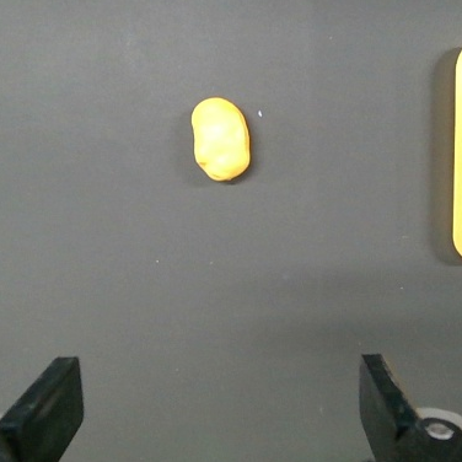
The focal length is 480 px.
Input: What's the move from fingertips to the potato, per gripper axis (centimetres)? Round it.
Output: Head 3 cm left, 10 cm up and 37 cm forward.
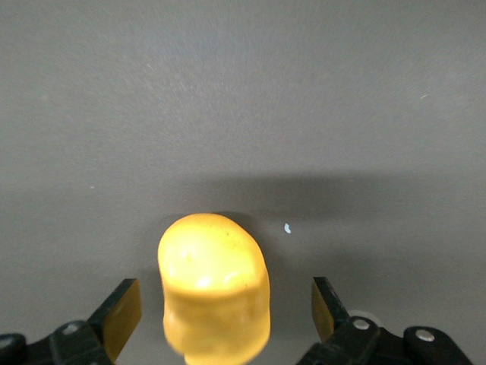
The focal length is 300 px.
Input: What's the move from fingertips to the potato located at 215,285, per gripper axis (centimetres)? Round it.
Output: Head 0 cm left, 1 cm up and 2 cm back.
